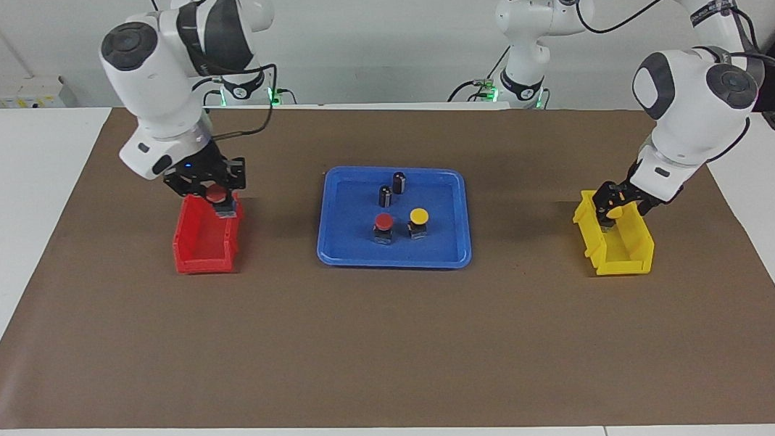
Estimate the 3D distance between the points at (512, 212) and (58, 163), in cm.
112.8
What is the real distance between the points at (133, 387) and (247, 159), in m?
0.559
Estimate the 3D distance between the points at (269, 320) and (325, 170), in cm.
39.2
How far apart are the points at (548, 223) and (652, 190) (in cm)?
34.8
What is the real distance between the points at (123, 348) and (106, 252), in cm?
23.0
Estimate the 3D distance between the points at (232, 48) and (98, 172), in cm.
70.8
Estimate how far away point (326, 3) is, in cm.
165.0
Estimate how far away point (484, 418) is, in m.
0.791
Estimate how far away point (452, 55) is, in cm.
186.3
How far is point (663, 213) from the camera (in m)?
1.060
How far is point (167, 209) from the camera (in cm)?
103.7
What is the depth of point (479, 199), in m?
1.075
